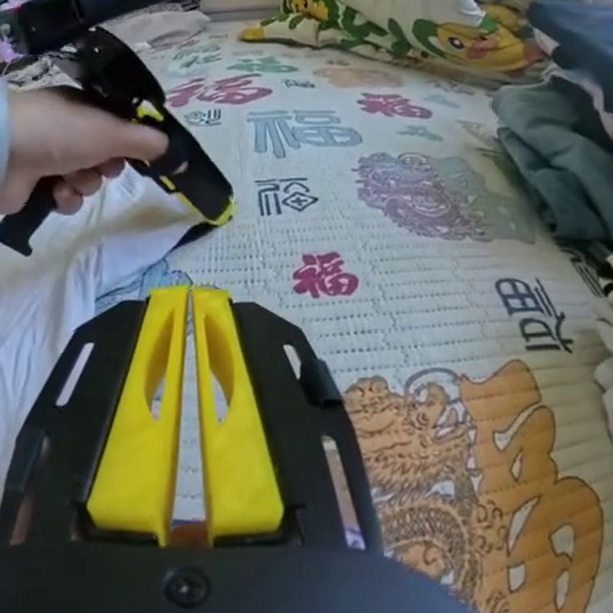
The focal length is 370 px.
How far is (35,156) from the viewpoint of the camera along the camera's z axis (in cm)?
13.4

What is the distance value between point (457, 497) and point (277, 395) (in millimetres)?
141

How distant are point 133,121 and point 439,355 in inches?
8.76

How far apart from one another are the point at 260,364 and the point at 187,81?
73.2cm

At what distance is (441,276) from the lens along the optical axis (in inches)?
10.86

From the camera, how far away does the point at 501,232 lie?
0.324 metres

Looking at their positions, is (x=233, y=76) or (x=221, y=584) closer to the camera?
(x=221, y=584)

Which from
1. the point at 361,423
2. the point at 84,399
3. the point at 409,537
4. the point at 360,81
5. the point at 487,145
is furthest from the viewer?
the point at 360,81

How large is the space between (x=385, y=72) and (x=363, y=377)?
0.741 meters

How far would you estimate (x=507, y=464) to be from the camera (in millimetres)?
183

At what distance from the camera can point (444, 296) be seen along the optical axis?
0.262 metres

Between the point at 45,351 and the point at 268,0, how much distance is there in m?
1.876

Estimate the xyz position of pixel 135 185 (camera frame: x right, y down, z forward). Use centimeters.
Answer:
(-16.7, -12.3, 33.6)

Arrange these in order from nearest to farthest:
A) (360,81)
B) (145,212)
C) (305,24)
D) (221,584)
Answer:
1. (221,584)
2. (145,212)
3. (360,81)
4. (305,24)

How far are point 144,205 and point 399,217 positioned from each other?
0.745ft

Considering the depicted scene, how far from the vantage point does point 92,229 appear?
0.939ft

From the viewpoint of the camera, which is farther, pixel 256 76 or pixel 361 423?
pixel 256 76

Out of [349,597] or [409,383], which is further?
[409,383]

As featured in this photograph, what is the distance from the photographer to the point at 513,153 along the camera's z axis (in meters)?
0.383

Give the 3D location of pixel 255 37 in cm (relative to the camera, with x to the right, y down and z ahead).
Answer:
(-10.3, -78.9, 94.6)

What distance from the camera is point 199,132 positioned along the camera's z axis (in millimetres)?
435

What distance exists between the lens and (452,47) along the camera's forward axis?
2.136 ft

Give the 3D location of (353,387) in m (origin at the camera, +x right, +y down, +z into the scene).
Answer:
(0.027, 0.043, 0.207)
